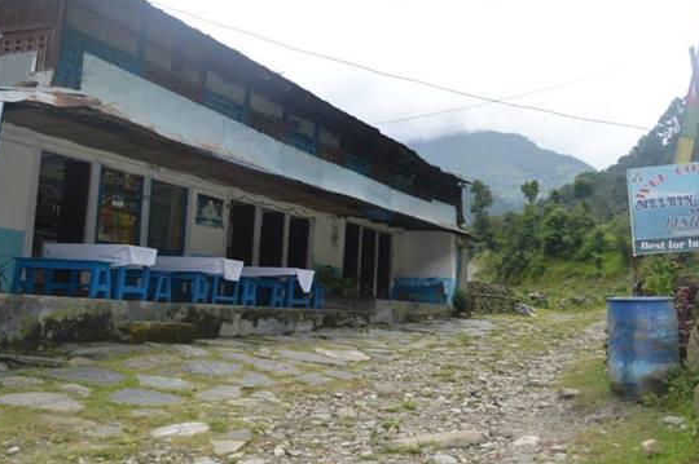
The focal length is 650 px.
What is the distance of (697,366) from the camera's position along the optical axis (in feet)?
17.6

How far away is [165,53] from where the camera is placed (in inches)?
450

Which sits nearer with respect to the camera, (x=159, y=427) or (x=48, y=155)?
(x=159, y=427)

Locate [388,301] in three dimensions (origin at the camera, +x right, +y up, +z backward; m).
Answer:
(0.95, -1.68, -15.73)

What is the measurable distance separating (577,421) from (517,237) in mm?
41275

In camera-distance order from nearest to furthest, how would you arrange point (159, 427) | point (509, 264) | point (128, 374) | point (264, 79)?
point (159, 427) → point (128, 374) → point (264, 79) → point (509, 264)

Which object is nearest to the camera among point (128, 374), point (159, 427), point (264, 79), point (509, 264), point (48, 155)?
point (159, 427)

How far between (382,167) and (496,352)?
31.6ft

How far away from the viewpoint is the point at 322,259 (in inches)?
650

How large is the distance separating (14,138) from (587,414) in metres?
8.01

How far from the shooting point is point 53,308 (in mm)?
7335

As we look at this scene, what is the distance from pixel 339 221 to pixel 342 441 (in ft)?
41.1

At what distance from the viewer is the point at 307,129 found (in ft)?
53.1

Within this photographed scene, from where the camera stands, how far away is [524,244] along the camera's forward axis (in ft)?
147

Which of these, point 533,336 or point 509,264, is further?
point 509,264

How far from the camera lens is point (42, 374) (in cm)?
612

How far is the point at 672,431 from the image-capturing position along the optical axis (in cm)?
459

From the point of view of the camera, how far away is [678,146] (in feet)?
30.0

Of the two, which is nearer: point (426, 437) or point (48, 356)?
point (426, 437)

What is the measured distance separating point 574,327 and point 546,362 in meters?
8.19

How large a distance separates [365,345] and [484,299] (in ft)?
45.0

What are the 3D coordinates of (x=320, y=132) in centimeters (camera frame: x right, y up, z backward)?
(-74, 253, -1661)

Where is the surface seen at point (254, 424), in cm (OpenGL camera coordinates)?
(-75, -152, -517)
